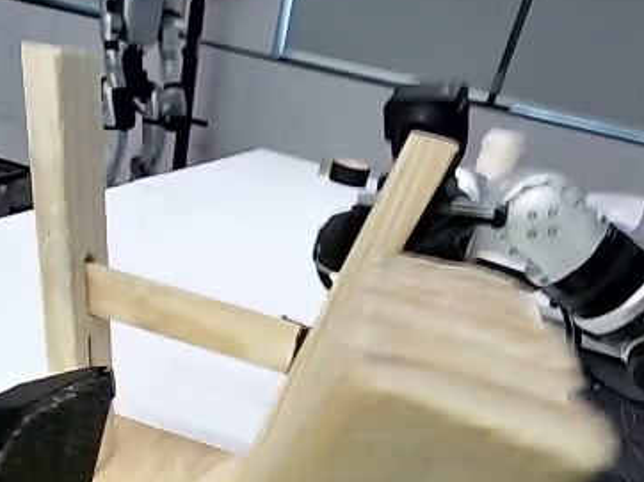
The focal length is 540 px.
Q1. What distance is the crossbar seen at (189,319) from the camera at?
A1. Its depth is about 25.1 cm.

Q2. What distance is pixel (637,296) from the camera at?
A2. Its depth is about 39.8 cm.

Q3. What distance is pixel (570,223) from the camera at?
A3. Its depth is about 38.2 cm.

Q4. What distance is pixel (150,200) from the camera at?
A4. Its depth is about 86.3 cm.

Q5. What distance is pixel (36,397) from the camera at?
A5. Its depth is about 6.8 cm.

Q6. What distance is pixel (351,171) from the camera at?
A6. Its depth is about 128.0 cm.

